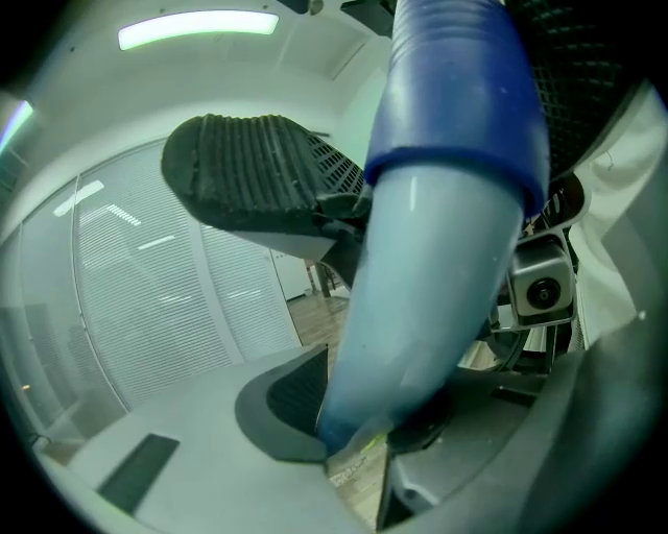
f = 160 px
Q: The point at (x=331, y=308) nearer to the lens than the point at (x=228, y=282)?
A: No
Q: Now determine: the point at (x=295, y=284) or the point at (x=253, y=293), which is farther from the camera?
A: The point at (x=295, y=284)
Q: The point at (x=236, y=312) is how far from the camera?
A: 102 centimeters
